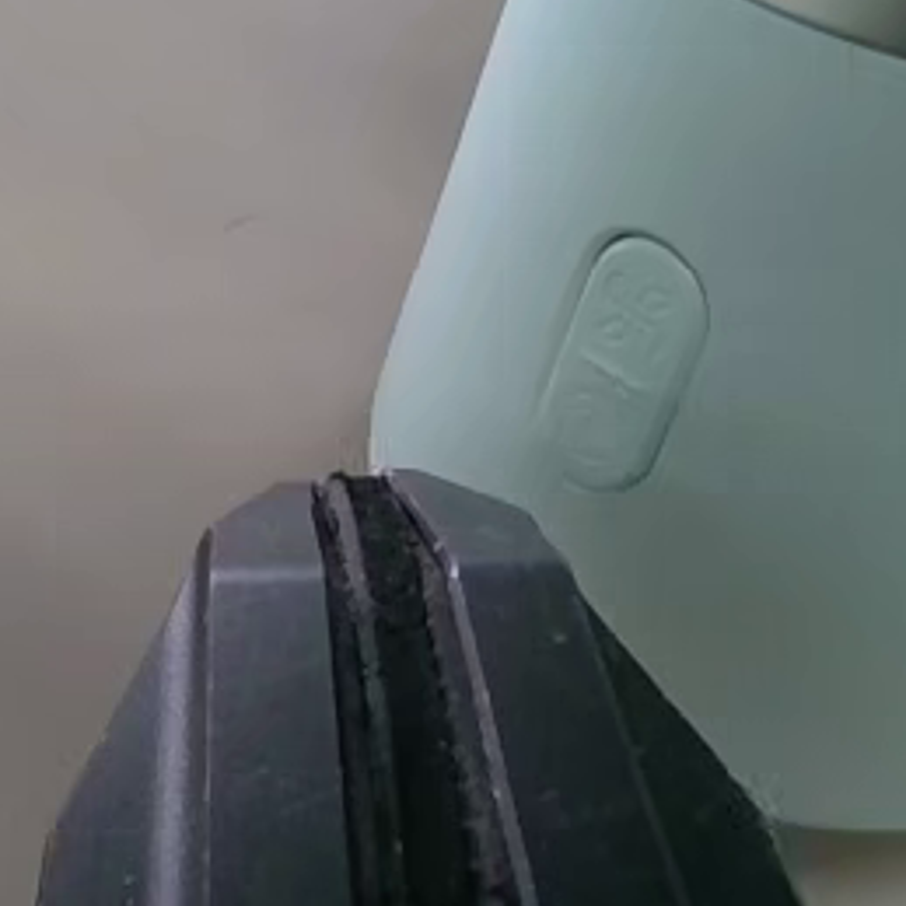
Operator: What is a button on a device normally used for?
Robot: Pressing to operate it
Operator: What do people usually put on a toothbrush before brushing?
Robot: Toothpaste
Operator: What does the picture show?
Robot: A close-up of a dark gripper in front of a pale green object with an oval button on it.
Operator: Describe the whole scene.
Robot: A dark, faceted gripper with closed jaws reaches up from the bottom of the view. Beside and behind it is a smooth, pale green object with rounded corners and an oval button marked with raised symbols. The background is a plain, blurry greyish-beige surface.
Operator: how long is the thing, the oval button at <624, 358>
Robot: 20 millimeters
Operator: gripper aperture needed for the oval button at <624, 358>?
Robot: 11 millimeters
